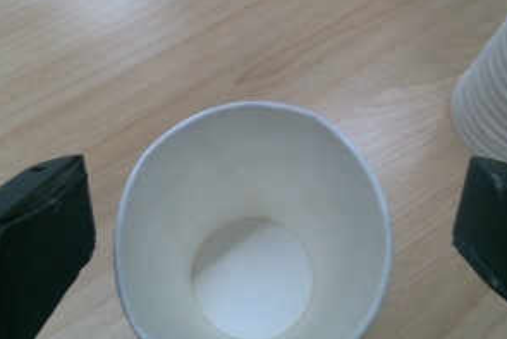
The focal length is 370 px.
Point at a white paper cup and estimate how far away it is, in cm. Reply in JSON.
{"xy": [255, 238], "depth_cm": 17.6}
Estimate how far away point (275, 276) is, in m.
0.168
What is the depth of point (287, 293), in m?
0.164
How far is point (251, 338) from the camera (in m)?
0.157
